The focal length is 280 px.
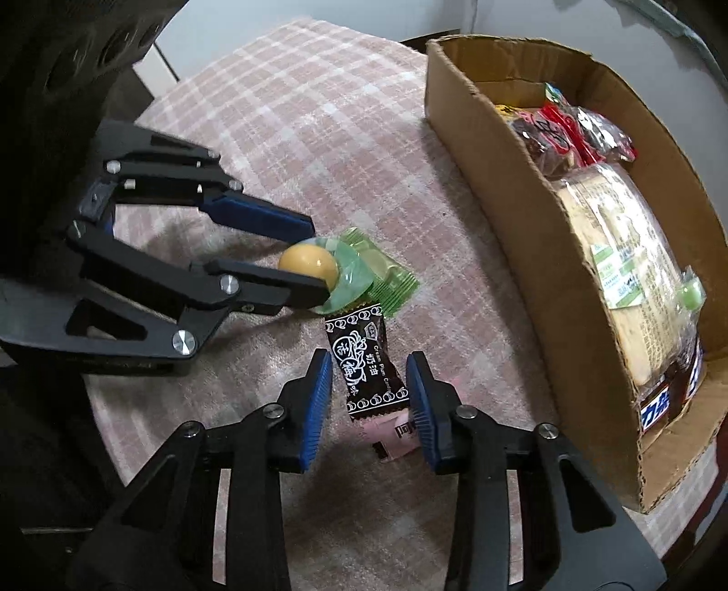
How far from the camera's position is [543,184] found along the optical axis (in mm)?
75

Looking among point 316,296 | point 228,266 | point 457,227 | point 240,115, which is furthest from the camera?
point 240,115

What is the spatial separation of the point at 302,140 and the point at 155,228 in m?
0.126

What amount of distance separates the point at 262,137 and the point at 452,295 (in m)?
0.171

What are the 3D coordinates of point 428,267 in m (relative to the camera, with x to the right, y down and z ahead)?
(0.031, -0.010, 0.136)

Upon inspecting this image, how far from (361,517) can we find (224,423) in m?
0.084

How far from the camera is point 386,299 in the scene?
0.131m

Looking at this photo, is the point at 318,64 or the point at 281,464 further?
the point at 318,64

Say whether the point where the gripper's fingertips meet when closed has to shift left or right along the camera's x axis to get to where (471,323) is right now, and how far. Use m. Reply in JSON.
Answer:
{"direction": "right", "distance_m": 0.049}

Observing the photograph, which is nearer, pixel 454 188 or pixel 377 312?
pixel 377 312

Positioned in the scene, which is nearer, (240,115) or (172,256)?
(172,256)

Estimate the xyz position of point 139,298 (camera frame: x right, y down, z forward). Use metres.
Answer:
(-0.073, 0.004, 0.069)

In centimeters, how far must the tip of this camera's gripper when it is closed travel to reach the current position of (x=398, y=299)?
3.4

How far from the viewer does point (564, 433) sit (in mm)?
100

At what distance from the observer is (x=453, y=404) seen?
0.270 ft

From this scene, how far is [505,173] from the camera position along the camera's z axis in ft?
0.322

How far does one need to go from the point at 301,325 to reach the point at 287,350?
1.4cm

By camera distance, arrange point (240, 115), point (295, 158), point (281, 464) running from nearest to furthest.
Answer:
point (281, 464), point (295, 158), point (240, 115)

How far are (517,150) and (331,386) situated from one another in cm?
12.2

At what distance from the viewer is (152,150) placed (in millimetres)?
92

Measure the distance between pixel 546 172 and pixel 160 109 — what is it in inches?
15.66

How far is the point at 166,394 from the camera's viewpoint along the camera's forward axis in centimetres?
12.7

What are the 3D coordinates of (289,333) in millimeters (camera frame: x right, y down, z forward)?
(-37, 22, 133)

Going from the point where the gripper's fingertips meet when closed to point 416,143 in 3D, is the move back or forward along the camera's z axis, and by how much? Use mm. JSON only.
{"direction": "forward", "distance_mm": 30}

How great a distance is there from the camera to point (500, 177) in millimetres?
104

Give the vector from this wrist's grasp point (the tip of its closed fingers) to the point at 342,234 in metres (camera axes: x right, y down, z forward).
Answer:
(-0.013, -0.065, 0.016)

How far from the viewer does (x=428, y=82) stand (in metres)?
0.129
